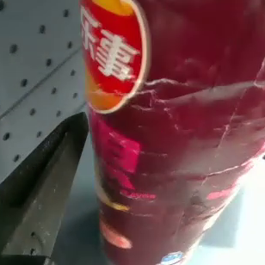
[request] Let me know the depth of the spot at pixel <17, 142>. (Unit: mm) Tell me briefly.
[reply] Around 200 millimetres.
[request] Could you estimate how far the can at <183, 181> is from the camera? (Unit: mm) Tell me briefly.
[reply] Approximately 91 millimetres.
[request] Which of these is closer to the viewer: the spot at pixel <43, 72> or the spot at pixel <49, 196>? Tell me briefly.
[reply] the spot at pixel <49, 196>
[request] Any idea how far the spot at pixel <68, 226> is from the can at <183, 181>? (Unit: mm) Tell me briefly.
[reply] 127 millimetres or so.
[request] How far is the spot at pixel <104, 81> from me, looking through this camera? (Unit: mm) Tell me briefly.
[reply] 76 millimetres or so.
